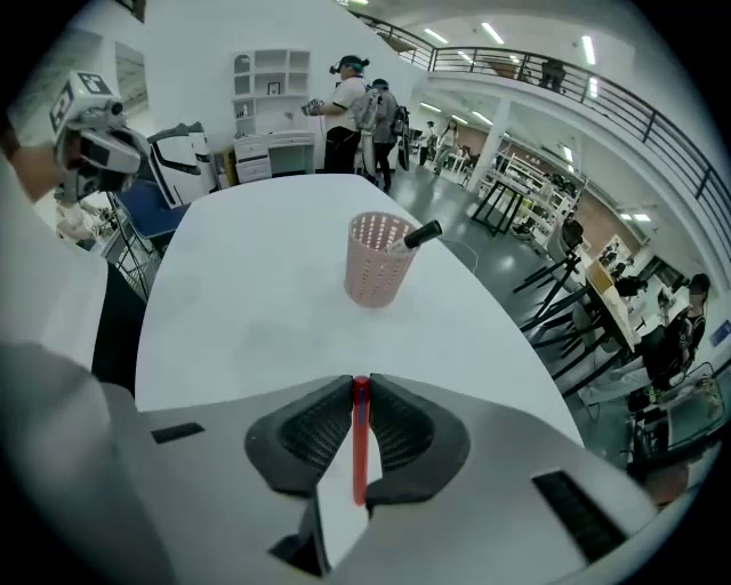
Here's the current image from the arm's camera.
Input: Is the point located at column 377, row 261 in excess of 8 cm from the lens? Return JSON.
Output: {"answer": true}
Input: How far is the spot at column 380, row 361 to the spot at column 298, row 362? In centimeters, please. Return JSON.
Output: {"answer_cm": 10.2}
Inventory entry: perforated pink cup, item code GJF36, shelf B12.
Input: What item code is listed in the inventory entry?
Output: The item code listed is GJF36.
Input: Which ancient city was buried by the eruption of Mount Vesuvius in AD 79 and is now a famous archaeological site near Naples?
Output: Pompeii
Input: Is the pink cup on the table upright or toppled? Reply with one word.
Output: Upright
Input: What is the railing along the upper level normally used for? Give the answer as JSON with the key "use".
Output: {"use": "stopping people from falling off the edge"}
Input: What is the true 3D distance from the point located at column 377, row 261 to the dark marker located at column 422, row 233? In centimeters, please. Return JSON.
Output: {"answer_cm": 5.7}
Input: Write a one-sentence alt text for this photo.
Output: A gripper holds a slim red object over a white table with a pink perforated cup on it, in a busy, open workspace.
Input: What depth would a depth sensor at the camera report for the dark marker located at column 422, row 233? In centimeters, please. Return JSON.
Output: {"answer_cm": 17.6}
